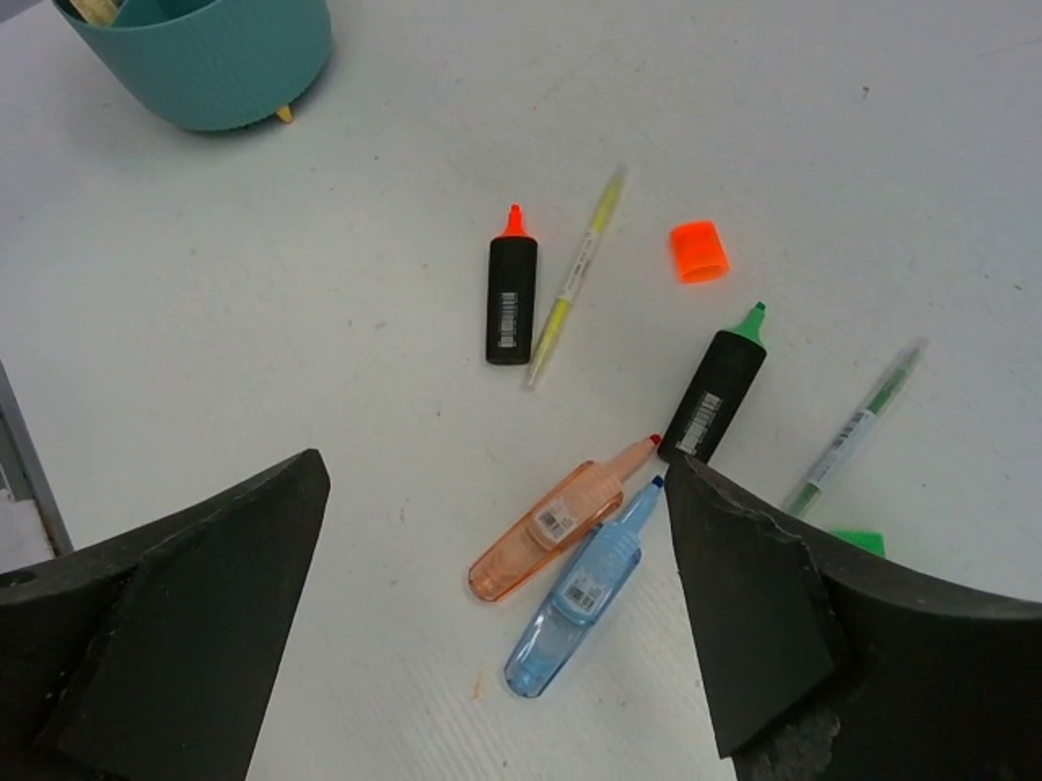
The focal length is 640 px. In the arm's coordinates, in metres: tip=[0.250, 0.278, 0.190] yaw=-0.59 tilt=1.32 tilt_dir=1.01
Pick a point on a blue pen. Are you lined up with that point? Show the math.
Blue pen: at (606, 560)
Spot straight below the gripper: (549, 583)
Offset right in the image ≈ 0.028 m
Offset up in the image ≈ 0.009 m
Image right, in the arm's axes = (cos(yaw), sin(yaw)) = (cos(-0.59), sin(-0.59)) = (0.831, -0.556)
Image up, in the arm's axes = (-sin(yaw), cos(yaw)) = (0.556, 0.831)
Move = offset right × image right + offset up × image up = 0.028 × (0.831, -0.556) + 0.009 × (0.556, 0.831) = (0.028, -0.008) m
Goal = tip + move = (0.250, 0.278) + (0.028, -0.008) = (0.278, 0.270) m
Distance to move = √(0.028² + (-0.008)²) = 0.029 m
Lined up (within 0.02 m)? 0.029 ≥ 0.02, so no
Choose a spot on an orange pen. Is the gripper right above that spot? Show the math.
Orange pen: at (588, 495)
Spot straight below the gripper: (549, 583)
Offset right in the image ≈ 0.021 m
Offset up in the image ≈ 0.039 m
Image right, in the arm's axes = (cos(yaw), sin(yaw)) = (cos(-0.59), sin(-0.59)) = (0.831, -0.556)
Image up, in the arm's axes = (-sin(yaw), cos(yaw)) = (0.556, 0.831)
Move = offset right × image right + offset up × image up = 0.021 × (0.831, -0.556) + 0.039 × (0.556, 0.831) = (0.039, 0.021) m
Goal = tip + move = (0.250, 0.278) + (0.039, 0.021) = (0.289, 0.299) m
Distance to move = √(0.039² + 0.021²) = 0.044 m
Lined up (within 0.02 m)? 0.044 ≥ 0.02, so no
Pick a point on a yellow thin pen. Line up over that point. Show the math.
Yellow thin pen: at (606, 207)
Spot straight below the gripper: (549, 583)
Offset right in the image ≈ 0.037 m
Offset up in the image ≈ 0.213 m
Image right, in the arm's axes = (cos(yaw), sin(yaw)) = (cos(-0.59), sin(-0.59)) = (0.831, -0.556)
Image up, in the arm's axes = (-sin(yaw), cos(yaw)) = (0.556, 0.831)
Move = offset right × image right + offset up × image up = 0.037 × (0.831, -0.556) + 0.213 × (0.556, 0.831) = (0.149, 0.156) m
Goal = tip + move = (0.250, 0.278) + (0.149, 0.156) = (0.399, 0.434) m
Distance to move = √(0.149² + 0.156²) = 0.216 m
Lined up before moving (within 0.02 m)? 0.216 ≥ 0.02, so no
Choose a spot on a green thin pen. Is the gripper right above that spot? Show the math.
Green thin pen: at (891, 383)
Spot straight below the gripper: (549, 583)
Offset right in the image ≈ 0.174 m
Offset up in the image ≈ 0.096 m
Image right, in the arm's axes = (cos(yaw), sin(yaw)) = (cos(-0.59), sin(-0.59)) = (0.831, -0.556)
Image up, in the arm's axes = (-sin(yaw), cos(yaw)) = (0.556, 0.831)
Move = offset right × image right + offset up × image up = 0.174 × (0.831, -0.556) + 0.096 × (0.556, 0.831) = (0.198, -0.017) m
Goal = tip + move = (0.250, 0.278) + (0.198, -0.017) = (0.448, 0.261) m
Distance to move = √(0.198² + (-0.017)²) = 0.199 m
Lined up (within 0.02 m)? 0.199 ≥ 0.02, so no
